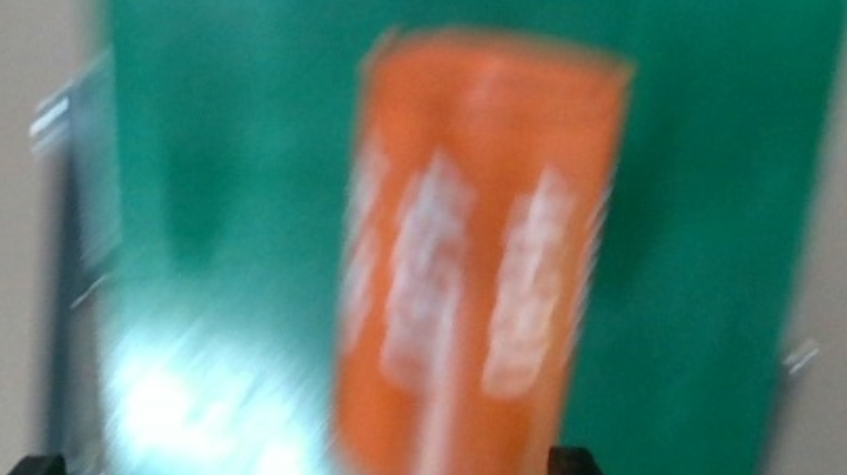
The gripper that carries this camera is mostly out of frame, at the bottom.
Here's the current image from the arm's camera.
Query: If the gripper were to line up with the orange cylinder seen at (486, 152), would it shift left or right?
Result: right
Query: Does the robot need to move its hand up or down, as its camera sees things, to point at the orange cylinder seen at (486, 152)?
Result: up
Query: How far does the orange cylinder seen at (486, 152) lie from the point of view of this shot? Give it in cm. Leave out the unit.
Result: 13.1
